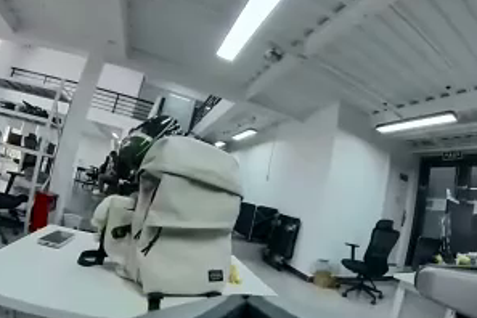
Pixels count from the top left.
Q: Is the backpack at (166, 238)'s width bigger than 0.2 m? Reply YES or NO.
A: YES
